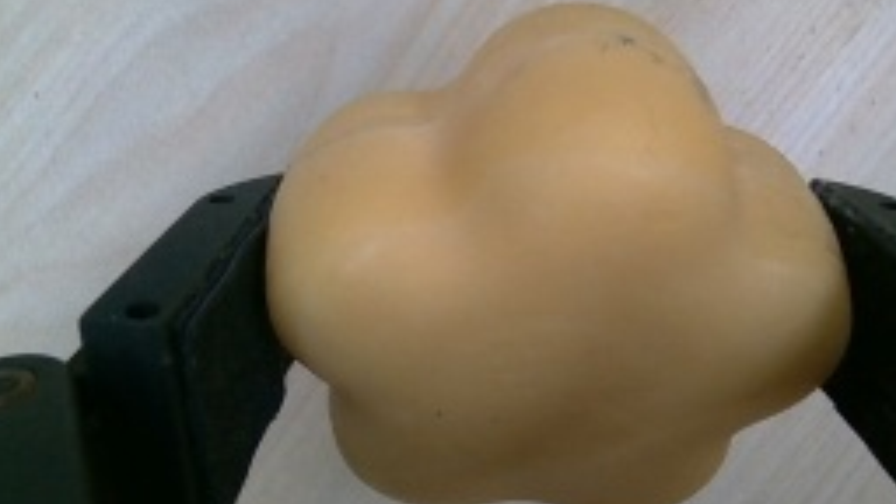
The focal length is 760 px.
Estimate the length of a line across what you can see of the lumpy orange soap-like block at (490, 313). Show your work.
Physical size ≈ 6.0 cm
Opposite edges: (329, 395), (790, 164)
Size in pixels = √((790 - 329)² + (395 - 164)²) = 516 px
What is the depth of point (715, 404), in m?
0.08
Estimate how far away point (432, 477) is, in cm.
8.5
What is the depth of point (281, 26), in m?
0.16
